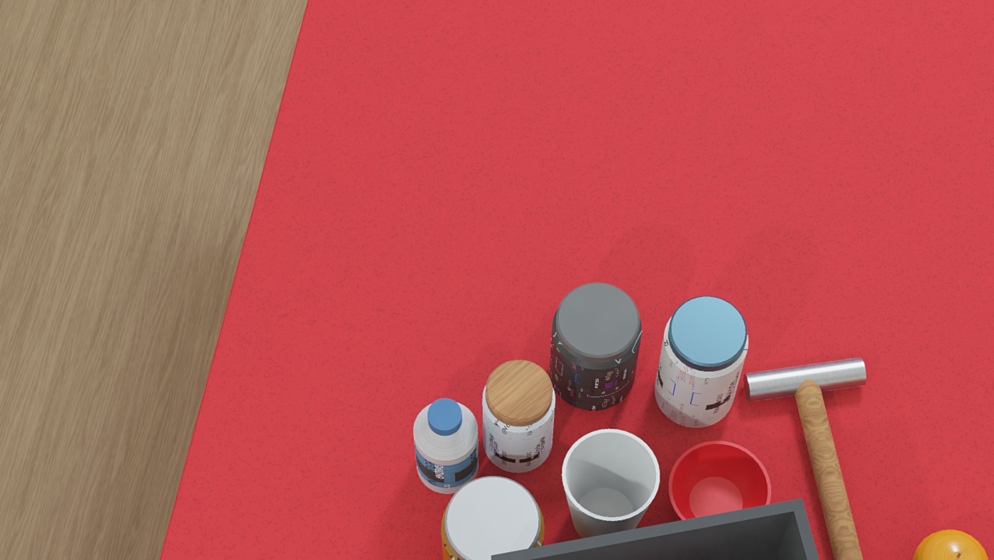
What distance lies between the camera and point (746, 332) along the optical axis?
1701 millimetres

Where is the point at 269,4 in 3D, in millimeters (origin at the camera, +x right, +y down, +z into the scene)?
(-343, -415, 2936)

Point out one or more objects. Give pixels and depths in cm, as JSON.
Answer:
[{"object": "jar", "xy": [701, 361], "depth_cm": 168.7}]

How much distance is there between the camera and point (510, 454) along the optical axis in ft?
5.726

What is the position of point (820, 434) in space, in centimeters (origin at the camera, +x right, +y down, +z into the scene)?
(29.5, 14.1, 178.0)

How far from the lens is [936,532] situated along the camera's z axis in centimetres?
171.8

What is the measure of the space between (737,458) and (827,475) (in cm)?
8.2

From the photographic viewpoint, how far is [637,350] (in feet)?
5.716

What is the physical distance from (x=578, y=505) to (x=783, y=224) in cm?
40.6

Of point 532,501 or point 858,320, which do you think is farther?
point 858,320

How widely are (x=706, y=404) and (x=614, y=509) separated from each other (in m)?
0.127

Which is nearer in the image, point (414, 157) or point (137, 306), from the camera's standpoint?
point (414, 157)

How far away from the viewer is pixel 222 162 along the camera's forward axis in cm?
281.3

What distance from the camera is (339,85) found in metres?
1.978

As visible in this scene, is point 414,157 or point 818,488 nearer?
point 818,488

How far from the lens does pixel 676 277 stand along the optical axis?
1.880 m

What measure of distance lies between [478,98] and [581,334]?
13.91 inches

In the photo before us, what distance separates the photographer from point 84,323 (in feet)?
8.850
